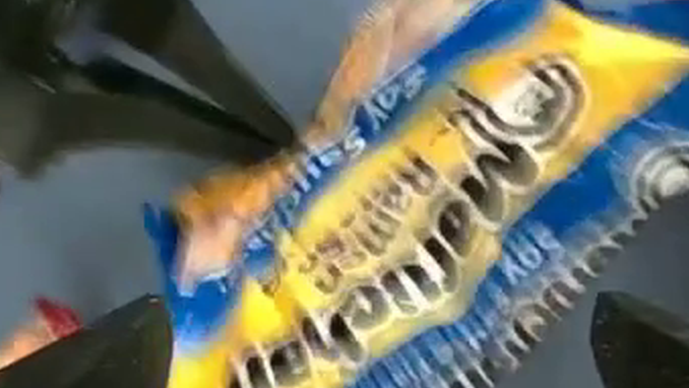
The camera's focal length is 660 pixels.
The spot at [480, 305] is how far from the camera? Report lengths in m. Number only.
0.134

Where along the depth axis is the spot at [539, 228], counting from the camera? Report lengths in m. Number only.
0.132

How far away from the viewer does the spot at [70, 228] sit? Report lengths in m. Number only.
0.246

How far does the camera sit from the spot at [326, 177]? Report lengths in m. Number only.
0.166

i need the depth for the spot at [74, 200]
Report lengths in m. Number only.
0.249

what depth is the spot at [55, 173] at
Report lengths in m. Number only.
0.256

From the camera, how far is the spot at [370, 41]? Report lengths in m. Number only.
0.176

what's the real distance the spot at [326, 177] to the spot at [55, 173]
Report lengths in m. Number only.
0.141

